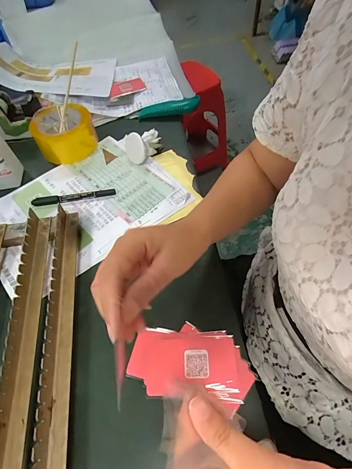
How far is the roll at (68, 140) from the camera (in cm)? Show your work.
Edge pixels: (30, 134), (96, 134)
Actual size ≈ 12.1 cm
Size in pixels = 96 - 30 = 66 px
Focal length ≈ 280 px
Depth = focal length · actual size / size in pixels = 280 · 12.1 / 66 = 51.3 cm
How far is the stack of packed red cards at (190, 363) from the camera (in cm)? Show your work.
Edge pixels: (132, 350), (255, 380)
Actual size ≈ 14.3 cm
Size in pixels = √((255 - 132)² + (380 - 350)²) = 127 px
Depth = focal length · actual size / size in pixels = 280 · 14.3 / 127 = 31.5 cm
